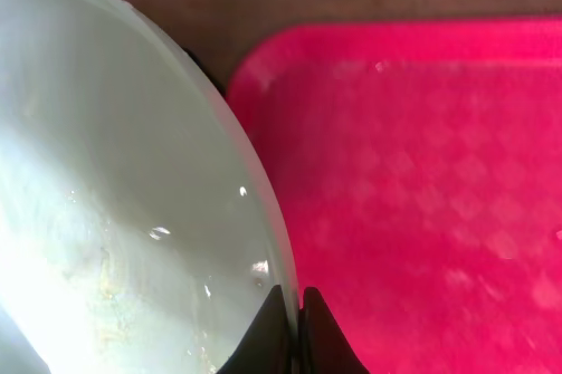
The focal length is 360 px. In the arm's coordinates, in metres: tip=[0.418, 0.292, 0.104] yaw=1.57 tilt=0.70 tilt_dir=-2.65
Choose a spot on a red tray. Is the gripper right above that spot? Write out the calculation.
Red tray: pixel (451, 135)
Going straight down, the gripper lands at: (369, 270)
Error right in the picture ≈ 0.046 m
Error up in the picture ≈ 0.071 m
Picture right, in the arm's axes = (cos(yaw), sin(yaw)) = (cos(1.57), sin(1.57)) = (0.001, 1.000)
Picture up, in the arm's axes = (-sin(yaw), cos(yaw)) = (-1.000, 0.001)
Move = error right × picture right + error up × picture up = 0.046 × (0.001, 1.000) + 0.071 × (-1.000, 0.001) = (-0.071, 0.046) m
Goal = tip + move = (0.418, 0.292) + (-0.071, 0.046) = (0.347, 0.338) m
Length of the move = √((-0.071)² + 0.046²) = 0.085 m
Lined up (within 0.02 m)? 0.085 ≥ 0.02, so no
